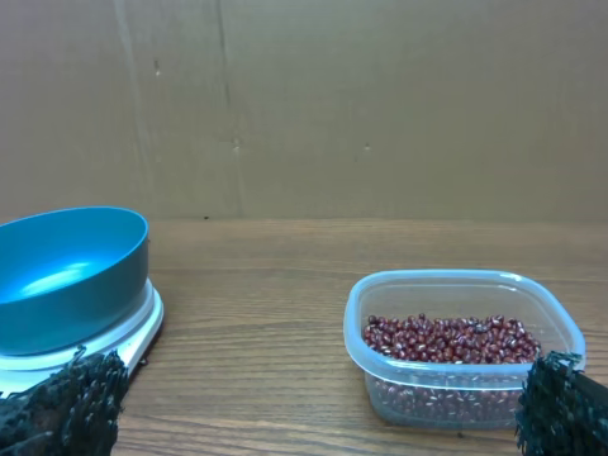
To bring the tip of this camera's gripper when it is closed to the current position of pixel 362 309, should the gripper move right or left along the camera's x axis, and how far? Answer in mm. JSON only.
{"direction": "right", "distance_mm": 42}

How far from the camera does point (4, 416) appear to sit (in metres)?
0.07

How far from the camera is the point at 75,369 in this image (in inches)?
3.26

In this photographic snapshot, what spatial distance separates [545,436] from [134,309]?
1.155ft

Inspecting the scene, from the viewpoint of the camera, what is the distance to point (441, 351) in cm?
29.8

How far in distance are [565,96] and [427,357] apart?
427 millimetres

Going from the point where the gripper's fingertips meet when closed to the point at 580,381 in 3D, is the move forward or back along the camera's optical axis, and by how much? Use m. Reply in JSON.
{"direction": "back", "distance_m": 0.020}

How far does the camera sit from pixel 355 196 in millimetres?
616

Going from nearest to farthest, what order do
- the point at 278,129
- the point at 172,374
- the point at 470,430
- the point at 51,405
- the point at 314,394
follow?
the point at 51,405 < the point at 470,430 < the point at 314,394 < the point at 172,374 < the point at 278,129

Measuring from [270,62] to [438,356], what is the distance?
0.43m

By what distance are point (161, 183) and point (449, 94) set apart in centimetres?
44.2

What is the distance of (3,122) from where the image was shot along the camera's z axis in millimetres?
642

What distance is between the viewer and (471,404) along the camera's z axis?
0.860 ft

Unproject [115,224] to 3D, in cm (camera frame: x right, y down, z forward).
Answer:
(-18.8, -0.3, 42.4)

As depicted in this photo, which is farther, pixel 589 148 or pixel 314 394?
pixel 589 148

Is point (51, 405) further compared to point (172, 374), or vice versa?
point (172, 374)

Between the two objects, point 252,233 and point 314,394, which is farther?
point 252,233

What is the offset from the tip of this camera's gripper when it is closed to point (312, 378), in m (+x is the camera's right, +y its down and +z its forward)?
(0.002, 0.090, 0.248)

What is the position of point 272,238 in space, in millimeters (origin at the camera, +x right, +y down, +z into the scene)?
(-43, 15, 585)

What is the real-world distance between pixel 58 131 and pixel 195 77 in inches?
9.30

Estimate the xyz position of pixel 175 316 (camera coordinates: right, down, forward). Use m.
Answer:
(-0.132, 0.091, 0.433)

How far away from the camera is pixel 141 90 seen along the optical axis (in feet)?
1.94

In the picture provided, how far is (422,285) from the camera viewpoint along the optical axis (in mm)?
341

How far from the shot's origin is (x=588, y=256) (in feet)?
1.60

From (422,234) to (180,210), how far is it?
1.239ft

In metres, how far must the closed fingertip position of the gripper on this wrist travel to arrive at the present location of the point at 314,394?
0.25

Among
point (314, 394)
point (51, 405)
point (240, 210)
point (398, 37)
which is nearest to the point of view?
point (51, 405)
